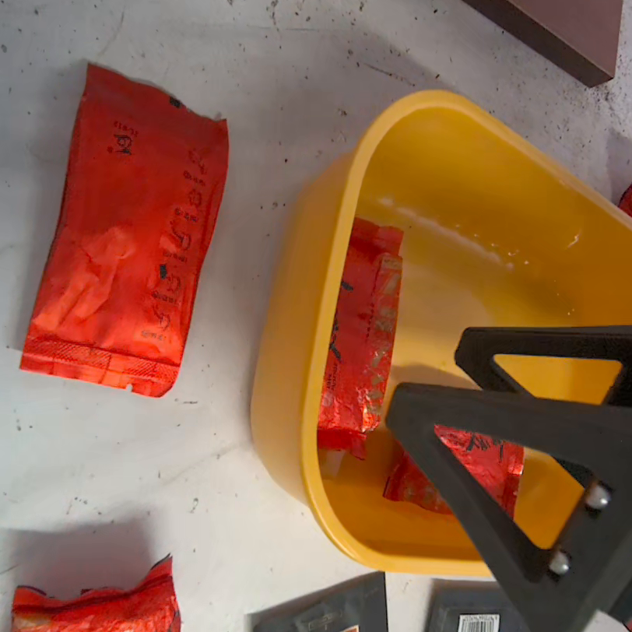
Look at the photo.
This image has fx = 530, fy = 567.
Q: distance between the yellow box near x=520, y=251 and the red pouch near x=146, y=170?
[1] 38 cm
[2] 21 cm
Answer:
[2]
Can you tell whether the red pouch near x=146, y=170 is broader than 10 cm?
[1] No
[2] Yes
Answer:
[1]
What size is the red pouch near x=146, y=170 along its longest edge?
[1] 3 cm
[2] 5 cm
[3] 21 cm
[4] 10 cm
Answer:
[4]
